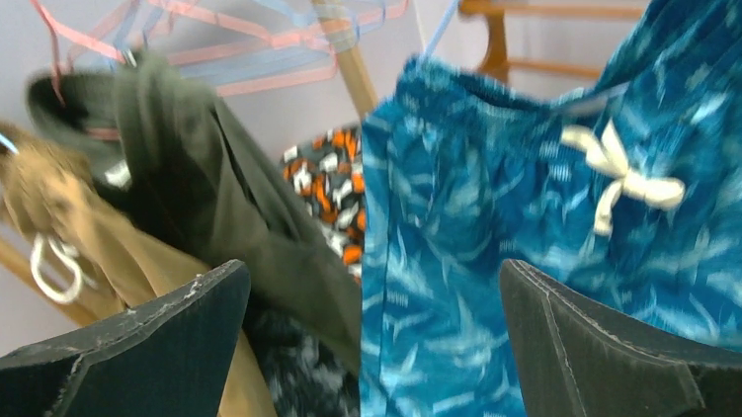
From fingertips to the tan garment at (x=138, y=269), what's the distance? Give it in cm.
Around 25.1cm, I'd say.
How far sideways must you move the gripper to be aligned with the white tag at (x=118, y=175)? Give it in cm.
29.3cm to the left, approximately.
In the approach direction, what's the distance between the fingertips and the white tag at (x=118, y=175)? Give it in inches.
Approx. 9.8in.
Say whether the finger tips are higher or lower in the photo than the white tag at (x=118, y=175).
The finger tips are lower in the photo.
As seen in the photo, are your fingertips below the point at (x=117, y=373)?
No.
